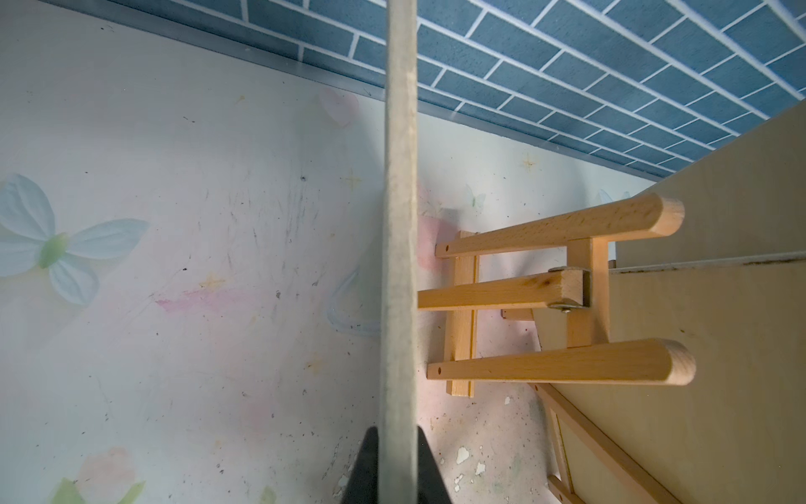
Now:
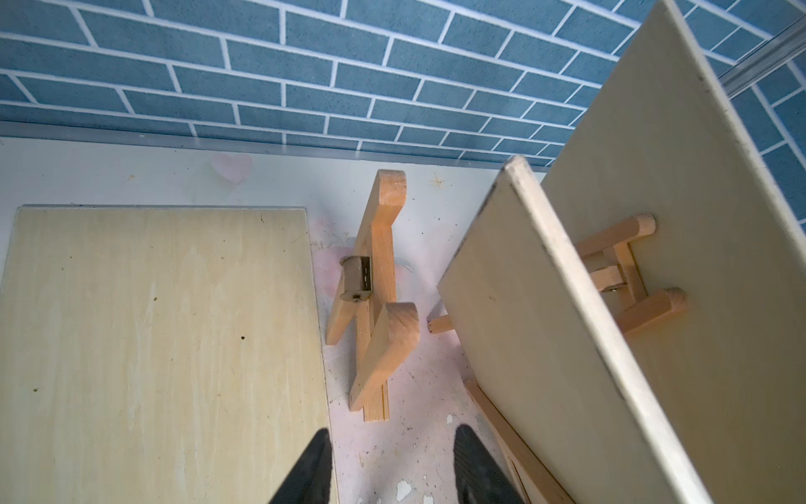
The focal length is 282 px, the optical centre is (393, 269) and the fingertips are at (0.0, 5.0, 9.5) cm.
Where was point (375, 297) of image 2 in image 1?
[593, 315]
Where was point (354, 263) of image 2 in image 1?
[568, 275]
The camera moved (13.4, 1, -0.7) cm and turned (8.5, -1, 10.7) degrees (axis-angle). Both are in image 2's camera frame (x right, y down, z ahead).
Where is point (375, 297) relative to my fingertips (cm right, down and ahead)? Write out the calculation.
Match in image 1: (593, 315)
Lens distortion: small
With the camera's turn undone = (593, 315) rotated by (-8.5, 1, -10.7) degrees = (615, 319)
Shift in x = 615 - 375 = 240 px
Pixels from centre = 615 - 393 = 222 px
Depth = (focal length * move right - pixels from centre * move ahead) / shift = (282 * 13.4 - 222 * (-0.7)) / 240 = (3778.8 - (-155.4)) / 240 = 3934.2 / 240 = 16.4 cm
Right of the camera = (x - centre x) * depth / focal length = (375 - 393) * 16.4 / 282 = -1.0 cm
Down from the camera = (y - centre y) * depth / focal length = (297 - 269) * 16.4 / 282 = 1.6 cm
From the fingertips = (right, down, depth) - fingertips = (-1.0, 1.6, 16.4) - (0.0, 5.0, 9.5) = (-1.0, -3.4, 6.9) cm
If I closed now, would that point be between the fingertips? no
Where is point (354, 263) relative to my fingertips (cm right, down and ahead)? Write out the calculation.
Match in image 1: (568, 275)
Lens distortion: small
With the camera's turn undone = (568, 275) rotated by (-8.5, 1, -10.7) degrees = (578, 283)
Shift in x = 578 - 354 = 224 px
Pixels from centre = 578 - 393 = 185 px
Depth = (focal length * move right - pixels from centre * move ahead) / shift = (282 * 13.4 - 185 * (-0.7)) / 224 = (3778.8 - (-129.5)) / 224 = 3908.3 / 224 = 17.4 cm
Right of the camera = (x - centre x) * depth / focal length = (354 - 393) * 17.4 / 282 = -2.4 cm
Down from the camera = (y - centre y) * depth / focal length = (263 - 269) * 17.4 / 282 = -0.4 cm
From the fingertips = (right, down, depth) - fingertips = (-2.4, -0.4, 17.4) - (0.0, 5.0, 9.5) = (-2.4, -5.4, 7.9) cm
If I closed now, would that point be between the fingertips? no
